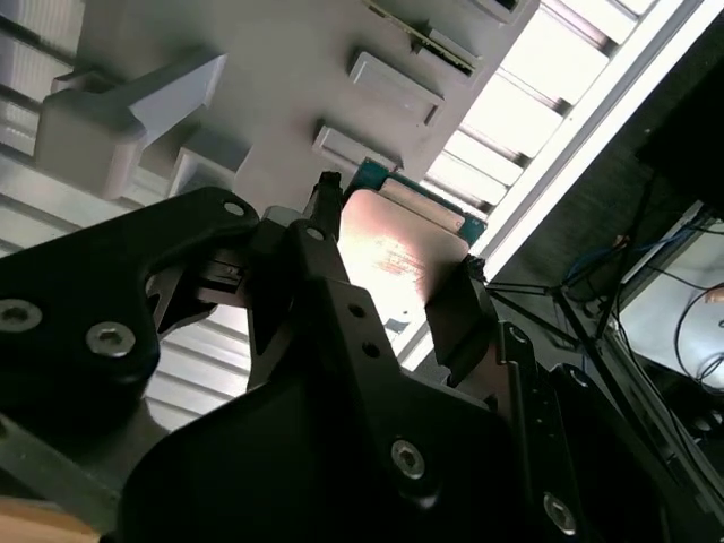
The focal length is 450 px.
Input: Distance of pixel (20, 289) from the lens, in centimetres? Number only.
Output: 6.4
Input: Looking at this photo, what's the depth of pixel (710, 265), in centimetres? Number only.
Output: 117.5
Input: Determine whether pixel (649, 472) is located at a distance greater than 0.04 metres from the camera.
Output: Yes
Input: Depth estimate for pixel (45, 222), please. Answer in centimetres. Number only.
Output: 32.7
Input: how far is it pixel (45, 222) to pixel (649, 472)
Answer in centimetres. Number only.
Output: 38.3
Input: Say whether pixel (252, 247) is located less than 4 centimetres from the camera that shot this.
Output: No
